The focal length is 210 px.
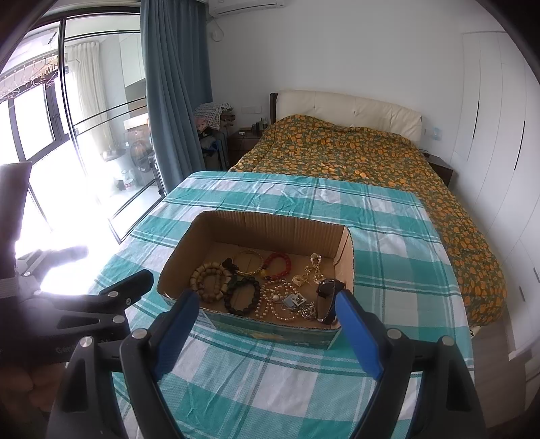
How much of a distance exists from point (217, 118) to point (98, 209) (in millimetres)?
1542

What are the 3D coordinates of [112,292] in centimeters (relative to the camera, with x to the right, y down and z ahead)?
(-9.8, 3.8, 10.2)

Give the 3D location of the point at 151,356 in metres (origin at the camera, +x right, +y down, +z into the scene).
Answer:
(-0.047, 0.050, 0.064)

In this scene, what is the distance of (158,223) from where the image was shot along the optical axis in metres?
0.54

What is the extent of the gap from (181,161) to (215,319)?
1.77 m

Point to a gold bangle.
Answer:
[249,262]

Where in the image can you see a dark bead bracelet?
(243, 297)

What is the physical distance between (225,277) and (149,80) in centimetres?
176.5

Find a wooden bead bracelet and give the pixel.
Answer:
[211, 280]

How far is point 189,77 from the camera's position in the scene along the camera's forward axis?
5.462ft

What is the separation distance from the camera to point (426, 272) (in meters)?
0.36

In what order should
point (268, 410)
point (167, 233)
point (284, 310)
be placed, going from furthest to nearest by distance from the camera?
point (167, 233) → point (284, 310) → point (268, 410)

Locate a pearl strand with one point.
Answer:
(275, 302)

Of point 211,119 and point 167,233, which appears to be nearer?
point 167,233

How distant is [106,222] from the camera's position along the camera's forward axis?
139.0 cm

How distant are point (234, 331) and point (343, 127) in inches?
83.93

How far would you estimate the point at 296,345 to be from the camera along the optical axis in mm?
287

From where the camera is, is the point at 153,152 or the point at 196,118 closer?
the point at 153,152

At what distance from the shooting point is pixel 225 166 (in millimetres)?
2409

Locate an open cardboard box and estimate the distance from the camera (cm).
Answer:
[270, 221], 38.8 cm

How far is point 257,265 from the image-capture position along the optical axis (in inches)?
16.19

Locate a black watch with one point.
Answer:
(328, 298)

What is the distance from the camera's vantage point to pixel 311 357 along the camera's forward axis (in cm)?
27.1
